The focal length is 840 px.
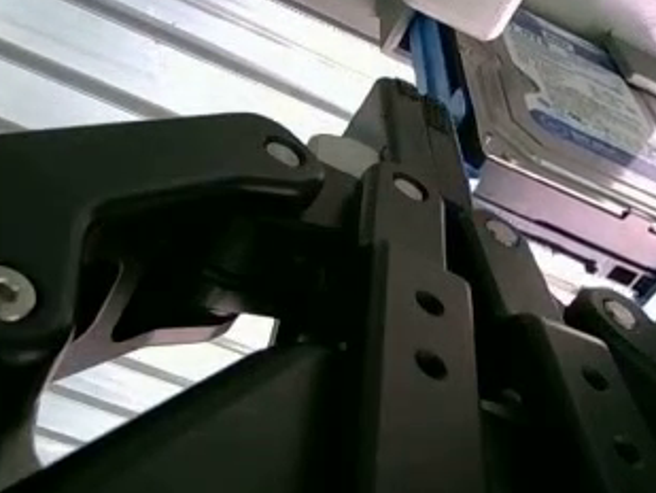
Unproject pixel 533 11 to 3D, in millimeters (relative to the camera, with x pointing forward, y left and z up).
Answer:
(349, -87, 100)

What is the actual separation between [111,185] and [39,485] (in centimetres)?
3.8

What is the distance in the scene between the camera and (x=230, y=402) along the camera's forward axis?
8.0 centimetres

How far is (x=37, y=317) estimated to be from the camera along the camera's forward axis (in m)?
0.074

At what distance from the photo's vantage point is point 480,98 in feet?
0.809

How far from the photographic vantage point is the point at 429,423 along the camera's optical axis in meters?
0.078

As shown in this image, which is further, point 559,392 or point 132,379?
point 132,379

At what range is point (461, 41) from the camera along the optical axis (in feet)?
0.921

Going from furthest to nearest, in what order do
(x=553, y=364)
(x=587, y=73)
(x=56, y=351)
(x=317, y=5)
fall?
1. (x=317, y=5)
2. (x=587, y=73)
3. (x=553, y=364)
4. (x=56, y=351)

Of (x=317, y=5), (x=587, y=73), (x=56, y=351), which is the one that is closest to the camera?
(x=56, y=351)

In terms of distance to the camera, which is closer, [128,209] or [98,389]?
[128,209]

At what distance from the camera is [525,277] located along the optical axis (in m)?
0.121

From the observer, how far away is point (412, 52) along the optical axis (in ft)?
1.015

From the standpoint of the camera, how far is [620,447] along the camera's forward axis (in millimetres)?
89

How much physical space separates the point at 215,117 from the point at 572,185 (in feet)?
0.462

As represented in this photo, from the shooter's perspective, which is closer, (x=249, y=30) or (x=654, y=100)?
(x=654, y=100)

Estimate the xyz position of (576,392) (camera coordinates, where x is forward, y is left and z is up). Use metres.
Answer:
(0.092, -0.027, -0.016)

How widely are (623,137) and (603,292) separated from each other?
0.539ft

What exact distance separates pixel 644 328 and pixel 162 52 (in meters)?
0.296

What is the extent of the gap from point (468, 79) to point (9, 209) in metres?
0.192

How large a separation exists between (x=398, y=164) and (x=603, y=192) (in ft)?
0.411

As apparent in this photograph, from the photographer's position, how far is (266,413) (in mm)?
80

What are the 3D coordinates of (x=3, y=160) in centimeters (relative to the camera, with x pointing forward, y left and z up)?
(8.9, 3.5, 0.9)
